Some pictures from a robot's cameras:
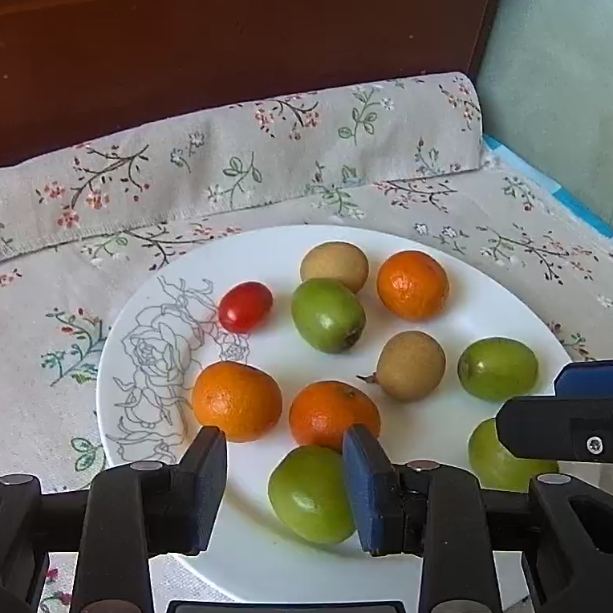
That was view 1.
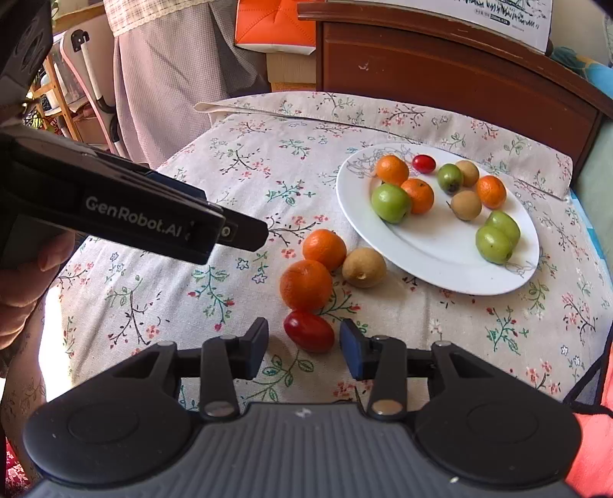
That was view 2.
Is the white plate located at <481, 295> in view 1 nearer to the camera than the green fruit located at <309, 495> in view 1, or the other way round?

green fruit

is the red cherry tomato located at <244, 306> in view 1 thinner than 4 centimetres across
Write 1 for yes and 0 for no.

1

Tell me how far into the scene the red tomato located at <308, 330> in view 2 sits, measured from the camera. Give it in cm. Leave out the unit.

15.3

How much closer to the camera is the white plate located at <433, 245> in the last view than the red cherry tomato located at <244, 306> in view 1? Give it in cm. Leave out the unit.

3.8

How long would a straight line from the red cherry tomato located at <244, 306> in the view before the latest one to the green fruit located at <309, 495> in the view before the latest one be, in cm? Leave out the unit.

9.4

